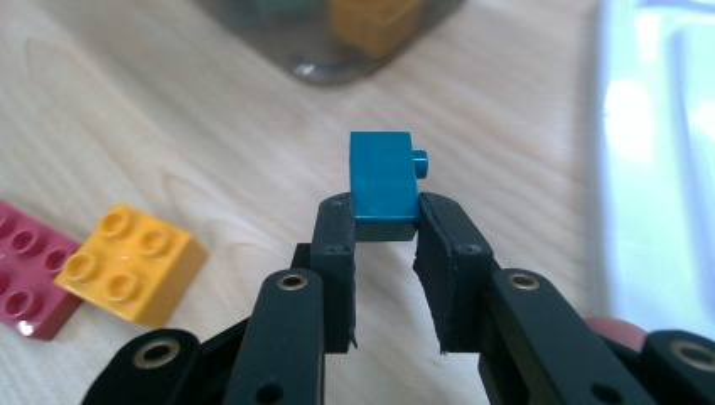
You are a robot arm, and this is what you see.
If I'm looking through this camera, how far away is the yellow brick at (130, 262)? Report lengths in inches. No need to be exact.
Around 5 in
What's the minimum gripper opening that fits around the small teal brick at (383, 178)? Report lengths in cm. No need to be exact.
Around 2 cm
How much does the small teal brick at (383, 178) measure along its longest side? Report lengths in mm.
Around 34 mm
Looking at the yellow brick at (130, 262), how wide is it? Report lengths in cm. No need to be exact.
Around 4 cm
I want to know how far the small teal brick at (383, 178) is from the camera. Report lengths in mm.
Around 104 mm
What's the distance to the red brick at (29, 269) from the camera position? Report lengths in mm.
Around 127 mm
